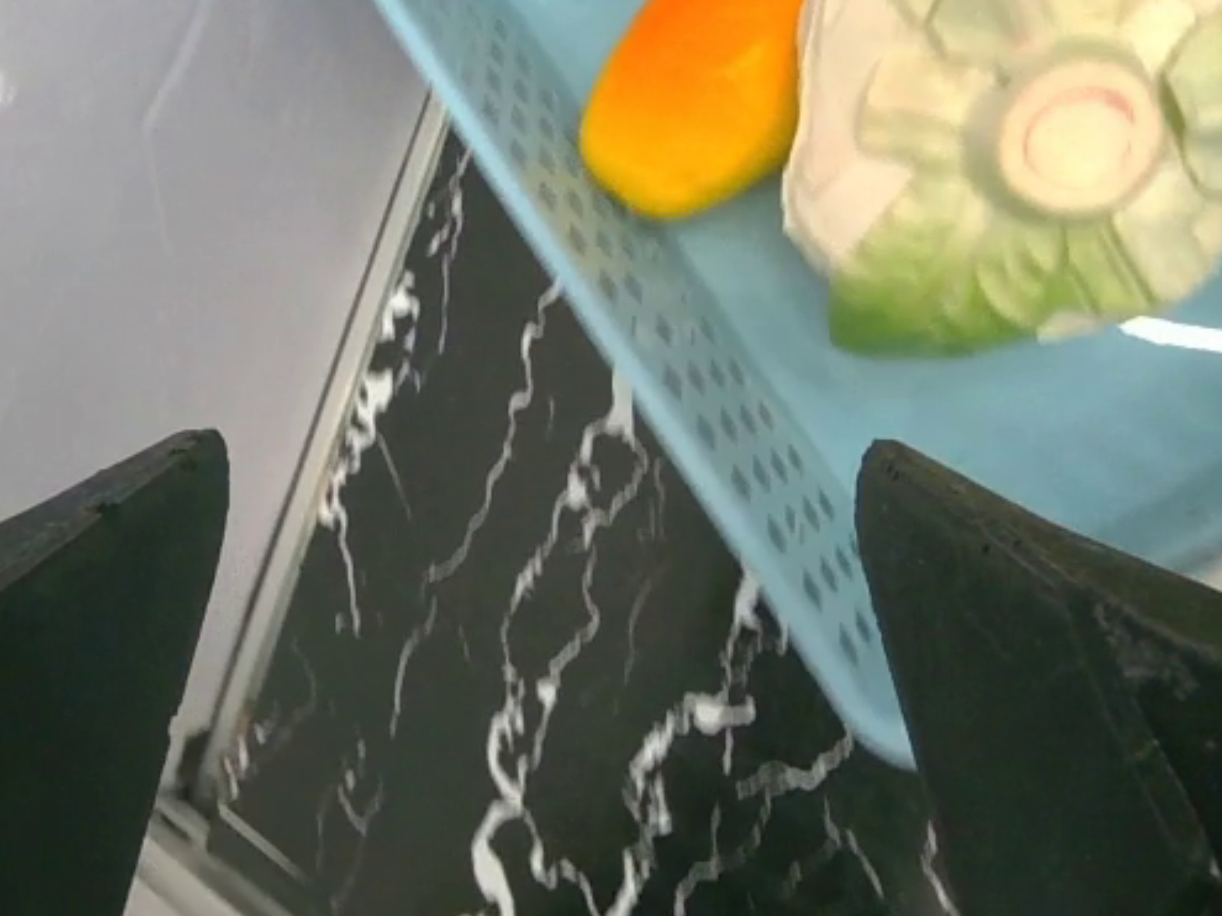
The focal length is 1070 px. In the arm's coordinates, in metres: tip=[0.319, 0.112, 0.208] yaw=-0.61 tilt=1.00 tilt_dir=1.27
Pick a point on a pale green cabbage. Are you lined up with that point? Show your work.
Pale green cabbage: pixel (1060, 104)
Going straight down, the gripper lands at: (815, 426)
Offset right in the picture ≈ 0.068 m
Offset up in the picture ≈ 0.068 m
Picture right, in the arm's axes = (cos(yaw), sin(yaw)) = (cos(-0.61), sin(-0.61)) = (0.820, -0.573)
Picture up, in the arm's axes = (-sin(yaw), cos(yaw)) = (0.573, 0.820)
Move = offset right × picture right + offset up × picture up = 0.068 × (0.820, -0.573) + 0.068 × (0.573, 0.820) = (0.095, 0.017) m
Goal = tip + move = (0.319, 0.112) + (0.095, 0.017) = (0.414, 0.129) m
Distance to move = √(0.095² + 0.017²) = 0.097 m
Lined up (within 0.02 m)? 0.097 ≥ 0.02, so no
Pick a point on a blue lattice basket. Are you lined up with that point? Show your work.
Blue lattice basket: pixel (517, 53)
Going straight down, the gripper lands at: (815, 426)
Offset right in the picture ≈ -0.084 m
Offset up in the picture ≈ 0.115 m
Picture right, in the arm's axes = (cos(yaw), sin(yaw)) = (cos(-0.61), sin(-0.61)) = (0.820, -0.573)
Picture up, in the arm's axes = (-sin(yaw), cos(yaw)) = (0.573, 0.820)
Move = offset right × picture right + offset up × picture up = -0.084 × (0.820, -0.573) + 0.115 × (0.573, 0.820) = (-0.003, 0.142) m
Goal = tip + move = (0.319, 0.112) + (-0.003, 0.142) = (0.316, 0.254) m
Distance to move = √((-0.003)² + 0.142²) = 0.142 m
Lined up (within 0.02 m)? 0.142 ≥ 0.02, so no
